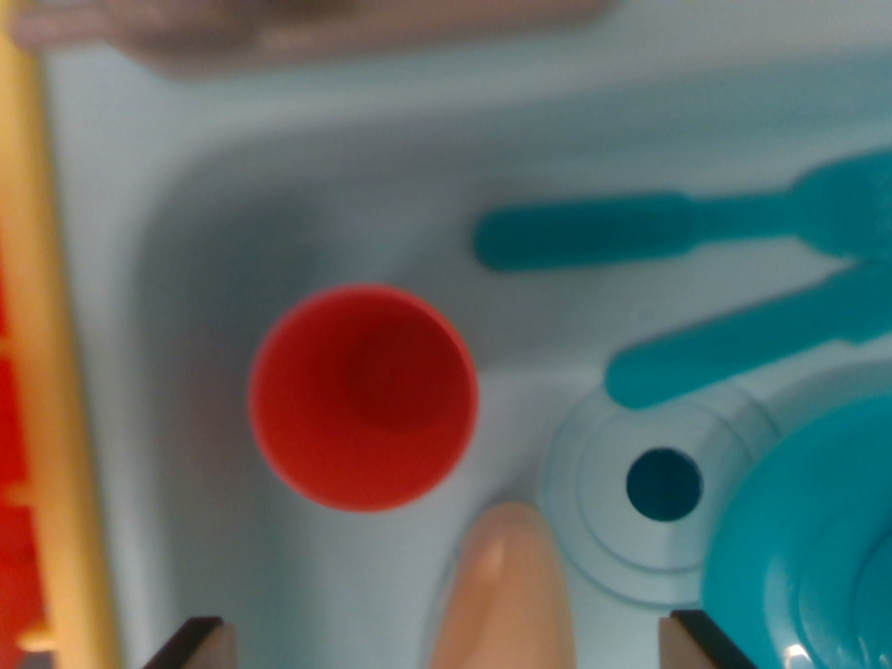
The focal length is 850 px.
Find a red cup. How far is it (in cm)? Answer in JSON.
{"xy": [364, 399], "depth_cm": 20.3}
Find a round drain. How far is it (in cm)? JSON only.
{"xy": [664, 484], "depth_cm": 20.5}
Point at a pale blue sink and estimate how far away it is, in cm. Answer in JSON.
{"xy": [209, 209], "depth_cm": 16.3}
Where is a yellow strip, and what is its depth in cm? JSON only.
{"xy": [49, 350], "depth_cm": 14.0}
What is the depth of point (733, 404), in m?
0.202
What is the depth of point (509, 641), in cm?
14.5
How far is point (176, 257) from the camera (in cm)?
15.8
